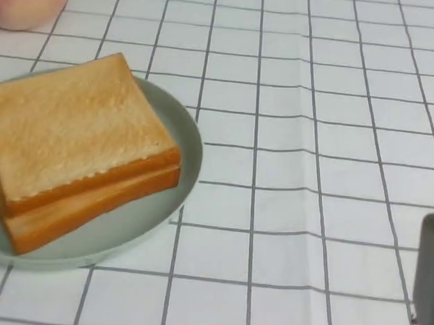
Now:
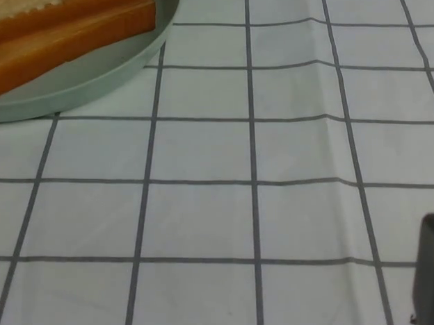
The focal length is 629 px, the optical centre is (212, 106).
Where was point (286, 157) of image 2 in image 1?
[274, 324]
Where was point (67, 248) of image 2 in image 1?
out of view
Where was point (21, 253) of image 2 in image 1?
out of view
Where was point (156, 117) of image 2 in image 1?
[173, 274]
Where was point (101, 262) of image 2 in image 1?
out of view
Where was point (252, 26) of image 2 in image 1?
[257, 188]
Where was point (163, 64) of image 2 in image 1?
[182, 221]
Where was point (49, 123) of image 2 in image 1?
[87, 272]
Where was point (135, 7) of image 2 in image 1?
[164, 172]
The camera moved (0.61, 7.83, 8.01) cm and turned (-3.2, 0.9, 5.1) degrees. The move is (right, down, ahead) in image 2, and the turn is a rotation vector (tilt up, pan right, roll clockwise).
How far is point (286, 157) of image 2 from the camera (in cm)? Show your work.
Match in image 1: (274, 324)
Lens distortion: small
With the camera's turn undone = (274, 324) rotated by (3.2, -0.9, -5.1) degrees = (280, 279)
Shift in y = 279 - 157 = 122 px
Pixels from centre = 279 - 106 = 173 px
Depth = (focal length · move down - pixels from centre · move ahead) / shift = (629 · 7.83 - 173 · 8.01) / 122 = (4925.07 - 1385.73) / 122 = 3539.34 / 122 = 29.0 cm
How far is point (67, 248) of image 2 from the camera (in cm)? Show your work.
Match in image 1: out of view, so can't triangulate
Depth by eye ≈ 25.7 cm
